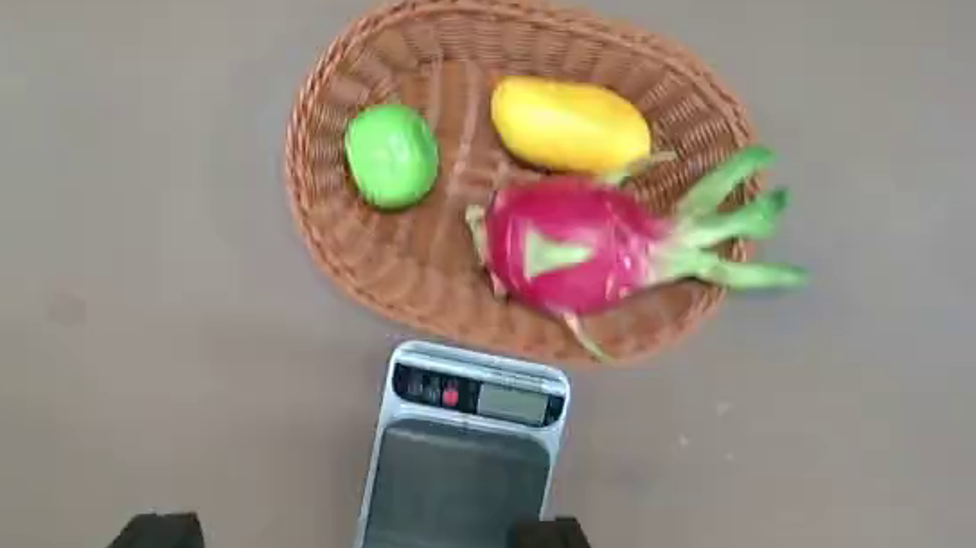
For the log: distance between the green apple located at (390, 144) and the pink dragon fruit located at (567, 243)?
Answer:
about 5.6 inches
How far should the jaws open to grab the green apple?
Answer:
about 2.5 inches
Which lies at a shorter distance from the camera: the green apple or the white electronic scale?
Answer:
the green apple
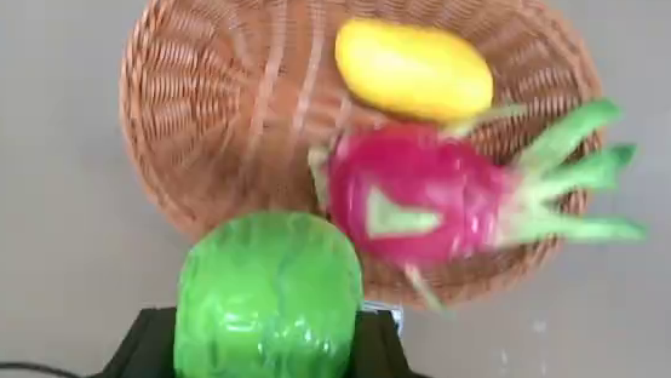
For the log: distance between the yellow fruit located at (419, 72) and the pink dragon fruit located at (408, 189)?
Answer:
about 3.5 inches
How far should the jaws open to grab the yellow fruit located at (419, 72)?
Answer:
about 2.4 inches
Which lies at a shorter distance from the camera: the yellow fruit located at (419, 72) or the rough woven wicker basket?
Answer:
the yellow fruit
